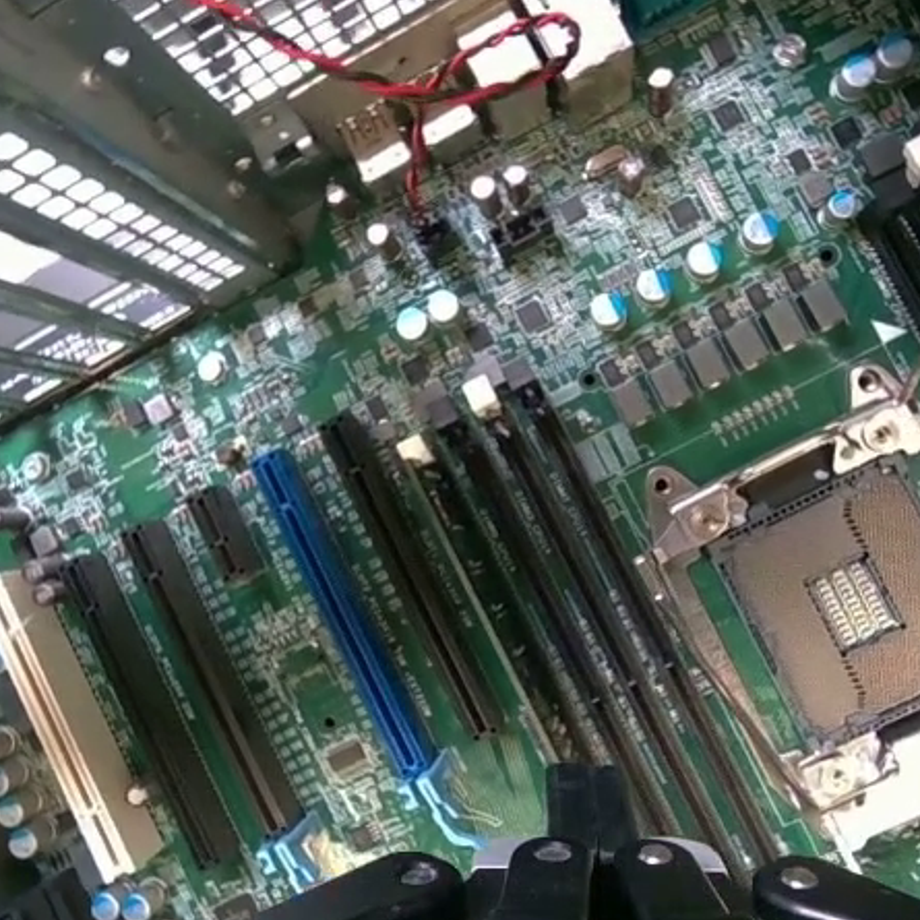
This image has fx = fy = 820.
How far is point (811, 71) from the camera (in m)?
0.20
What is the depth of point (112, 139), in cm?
14.2
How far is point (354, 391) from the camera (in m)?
0.22
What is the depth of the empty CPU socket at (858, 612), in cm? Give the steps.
Real size ~ 5.8 cm
Endpoints: (802, 499), (909, 713)
Size in pixels = sqrt((909 - 802)**2 + (713 - 499)**2) = 239 px
Distance from the camera = focal length * real size / size in pixels = 820 * 5.8 / 239 = 19.9 cm
